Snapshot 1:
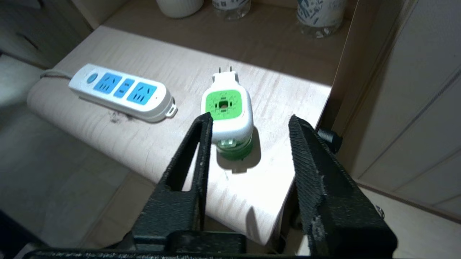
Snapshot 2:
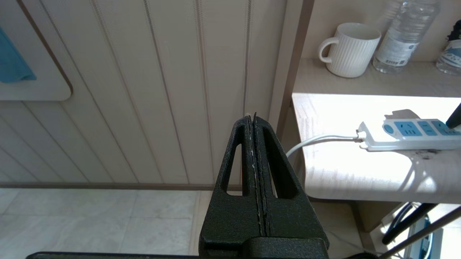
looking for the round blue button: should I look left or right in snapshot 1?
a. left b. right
a
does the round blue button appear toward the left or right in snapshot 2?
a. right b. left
a
